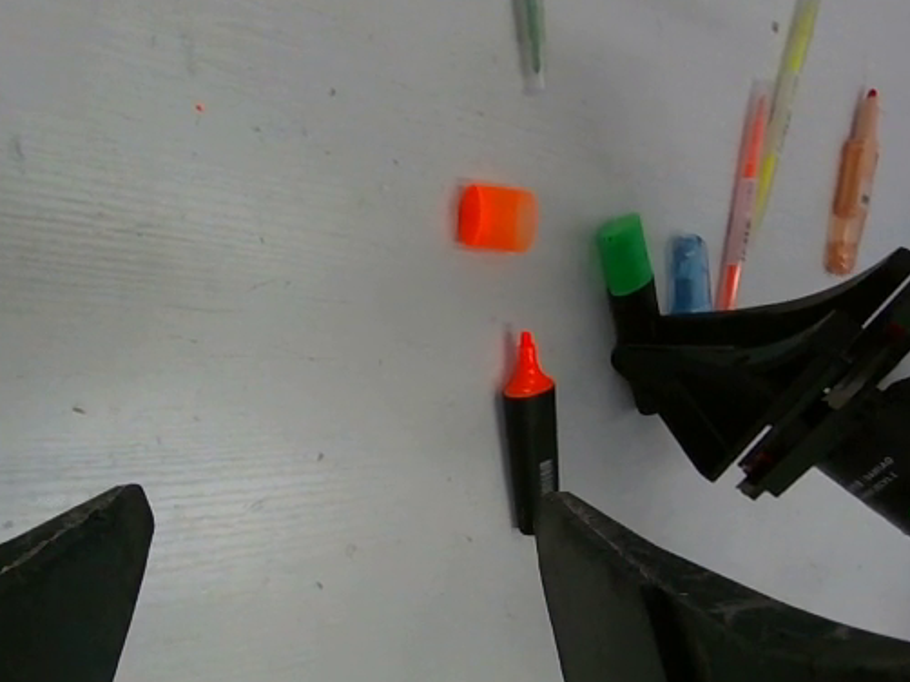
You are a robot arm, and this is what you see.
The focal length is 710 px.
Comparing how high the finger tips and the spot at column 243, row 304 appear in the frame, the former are lower.
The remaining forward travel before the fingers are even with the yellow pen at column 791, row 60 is 34 cm.
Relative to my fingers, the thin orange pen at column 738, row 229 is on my right.
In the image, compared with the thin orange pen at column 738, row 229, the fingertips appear lower.
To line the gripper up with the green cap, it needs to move 13 cm to the right.
